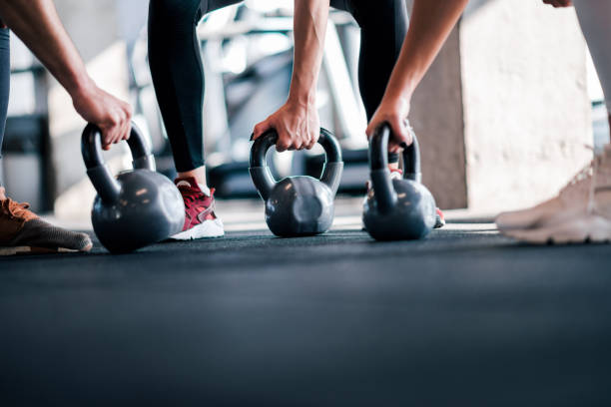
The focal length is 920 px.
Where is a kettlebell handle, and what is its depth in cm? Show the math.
Pixel: (267, 176)
Endpoints: (250, 165), (340, 160)
Apparent size = √((340 − 250)² + (165 − 160)²) = 90 px
Real size ≈ 18.6 cm
Distance from the camera = focal length × real size ÷ apparent size = 920 × 18.6 ÷ 90 = 190.1 cm
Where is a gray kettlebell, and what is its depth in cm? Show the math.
Pixel: (131, 197)
Endpoints: (91, 124), (155, 241)
Apparent size = √((155 − 91)² + (241 − 124)²) = 133 px
Real size ≈ 23.3 cm
Distance from the camera = focal length × real size ÷ apparent size = 920 × 23.3 ÷ 133 = 161.2 cm
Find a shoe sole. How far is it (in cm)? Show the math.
Pixel: (202, 231)
Endpoints: (170, 238), (222, 226)
Apparent size = √((222 − 170)² + (238 − 226)²) = 53 px
Real size ≈ 11.4 cm
Distance from the camera = focal length × real size ÷ apparent size = 920 × 11.4 ÷ 53 = 197.9 cm
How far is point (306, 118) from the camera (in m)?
1.823
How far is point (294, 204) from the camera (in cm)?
181.2
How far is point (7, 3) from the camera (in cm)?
154.0
